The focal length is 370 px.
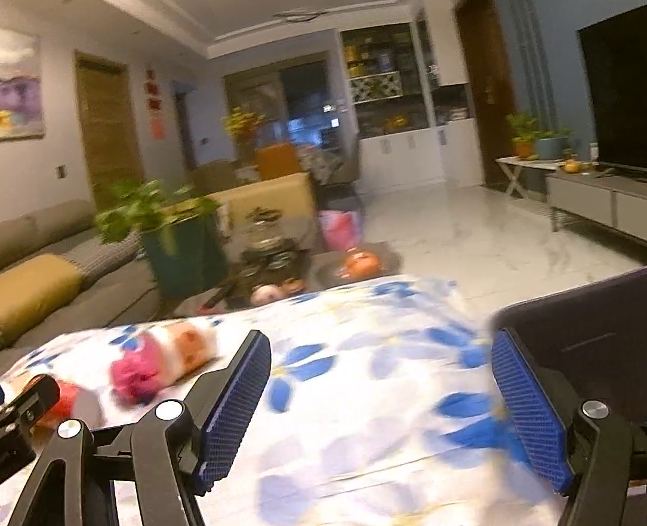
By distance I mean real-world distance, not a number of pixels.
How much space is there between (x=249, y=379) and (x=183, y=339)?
32.7 centimetres

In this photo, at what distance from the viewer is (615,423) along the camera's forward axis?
0.181 ft

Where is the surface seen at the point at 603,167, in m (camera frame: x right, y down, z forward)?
(1.613, -0.555, 1.651)

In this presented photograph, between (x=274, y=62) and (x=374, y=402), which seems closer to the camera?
(x=374, y=402)

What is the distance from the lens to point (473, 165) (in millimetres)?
4177

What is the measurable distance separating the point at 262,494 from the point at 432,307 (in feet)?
0.913

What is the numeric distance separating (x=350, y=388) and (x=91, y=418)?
0.883ft

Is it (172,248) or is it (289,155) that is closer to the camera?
(172,248)

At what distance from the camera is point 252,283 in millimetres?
963

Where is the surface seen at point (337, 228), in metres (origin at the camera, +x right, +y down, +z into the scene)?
(0.085, -0.211, 2.253)

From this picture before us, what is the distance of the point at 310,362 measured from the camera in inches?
12.90

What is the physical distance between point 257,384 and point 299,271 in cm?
94.4

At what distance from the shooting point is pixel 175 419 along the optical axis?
0.073 meters

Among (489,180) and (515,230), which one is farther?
(489,180)

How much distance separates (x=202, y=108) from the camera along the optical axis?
4.838 m

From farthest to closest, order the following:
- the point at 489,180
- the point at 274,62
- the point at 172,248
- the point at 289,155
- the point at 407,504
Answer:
the point at 274,62 > the point at 489,180 > the point at 289,155 > the point at 172,248 > the point at 407,504

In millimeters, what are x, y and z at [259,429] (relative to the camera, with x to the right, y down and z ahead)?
(-53, 128, 263)

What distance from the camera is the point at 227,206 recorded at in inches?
87.73

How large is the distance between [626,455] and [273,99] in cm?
534.5

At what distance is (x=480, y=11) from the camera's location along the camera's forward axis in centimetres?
294.0

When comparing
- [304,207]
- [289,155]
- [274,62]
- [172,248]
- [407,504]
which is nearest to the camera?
[407,504]

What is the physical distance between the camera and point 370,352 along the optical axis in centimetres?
32.3

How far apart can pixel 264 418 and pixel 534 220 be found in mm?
2625
